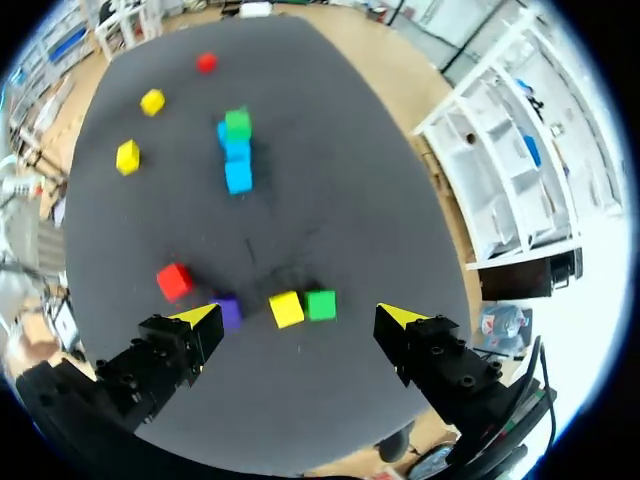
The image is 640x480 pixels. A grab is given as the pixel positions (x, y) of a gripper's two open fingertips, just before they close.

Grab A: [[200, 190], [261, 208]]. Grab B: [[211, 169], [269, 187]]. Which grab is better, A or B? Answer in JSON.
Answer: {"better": "B", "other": "slips"}

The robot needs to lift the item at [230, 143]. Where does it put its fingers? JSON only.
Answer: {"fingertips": [[209, 146], [266, 141]]}

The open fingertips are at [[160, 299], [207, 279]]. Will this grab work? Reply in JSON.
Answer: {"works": true}

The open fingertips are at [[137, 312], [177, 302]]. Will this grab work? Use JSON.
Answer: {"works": false, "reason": "finger_hits_object"}

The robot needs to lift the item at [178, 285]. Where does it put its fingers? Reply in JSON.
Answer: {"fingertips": [[156, 291], [204, 271]]}

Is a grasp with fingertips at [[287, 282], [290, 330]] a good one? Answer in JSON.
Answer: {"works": true}

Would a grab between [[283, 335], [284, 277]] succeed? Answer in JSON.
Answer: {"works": true}

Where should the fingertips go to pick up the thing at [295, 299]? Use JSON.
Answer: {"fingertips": [[281, 283], [288, 330]]}

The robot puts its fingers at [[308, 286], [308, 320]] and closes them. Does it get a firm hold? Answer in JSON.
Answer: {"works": false, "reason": "blocked"}

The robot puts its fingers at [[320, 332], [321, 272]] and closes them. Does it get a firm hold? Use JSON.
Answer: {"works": true}

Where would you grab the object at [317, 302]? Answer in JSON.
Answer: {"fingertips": [[295, 304], [336, 301]]}

